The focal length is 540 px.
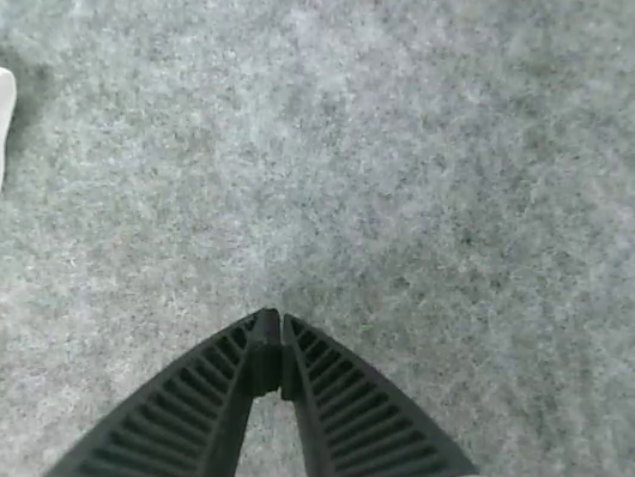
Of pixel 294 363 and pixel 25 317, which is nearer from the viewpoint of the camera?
pixel 294 363

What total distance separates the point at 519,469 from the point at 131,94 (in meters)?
0.137

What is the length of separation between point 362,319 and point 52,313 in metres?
0.080

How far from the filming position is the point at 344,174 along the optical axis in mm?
140

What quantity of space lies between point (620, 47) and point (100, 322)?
0.500 ft

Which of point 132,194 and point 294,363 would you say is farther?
point 132,194

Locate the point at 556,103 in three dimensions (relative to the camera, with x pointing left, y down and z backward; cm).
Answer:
(-6.2, -3.5, -14.0)

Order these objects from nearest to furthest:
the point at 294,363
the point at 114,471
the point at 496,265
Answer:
the point at 114,471, the point at 294,363, the point at 496,265

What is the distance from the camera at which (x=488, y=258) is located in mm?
137

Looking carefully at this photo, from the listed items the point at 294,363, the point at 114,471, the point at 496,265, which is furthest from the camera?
the point at 496,265

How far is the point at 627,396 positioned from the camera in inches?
5.19

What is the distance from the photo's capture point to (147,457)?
0.274 feet

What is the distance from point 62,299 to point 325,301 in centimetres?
6.8

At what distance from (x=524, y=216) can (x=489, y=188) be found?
0.036 feet

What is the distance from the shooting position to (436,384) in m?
0.134

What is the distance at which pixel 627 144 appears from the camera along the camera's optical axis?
0.454ft

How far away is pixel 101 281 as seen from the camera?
140 mm

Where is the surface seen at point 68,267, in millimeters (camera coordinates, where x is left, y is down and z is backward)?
(65, 8, -141)

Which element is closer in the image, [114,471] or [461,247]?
[114,471]

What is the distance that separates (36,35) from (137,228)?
6.1 cm

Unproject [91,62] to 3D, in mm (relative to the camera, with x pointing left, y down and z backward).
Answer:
(61, -48, -147)

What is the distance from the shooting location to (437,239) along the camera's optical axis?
13.8 cm

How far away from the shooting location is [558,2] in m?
0.143
